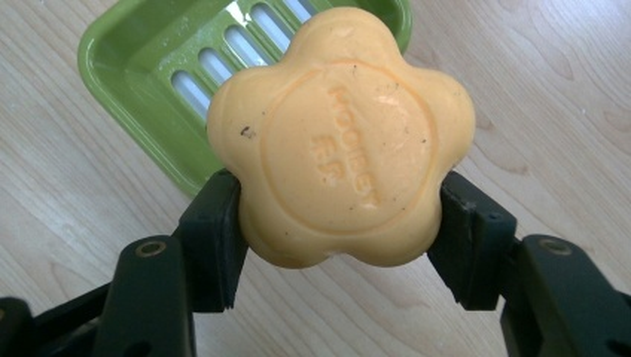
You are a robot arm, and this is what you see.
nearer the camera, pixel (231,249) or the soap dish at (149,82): Pixel (231,249)
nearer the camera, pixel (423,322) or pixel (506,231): Pixel (506,231)
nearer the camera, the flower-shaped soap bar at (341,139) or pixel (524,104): The flower-shaped soap bar at (341,139)
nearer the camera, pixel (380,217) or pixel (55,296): Pixel (380,217)
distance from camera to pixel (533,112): 18.4 centimeters
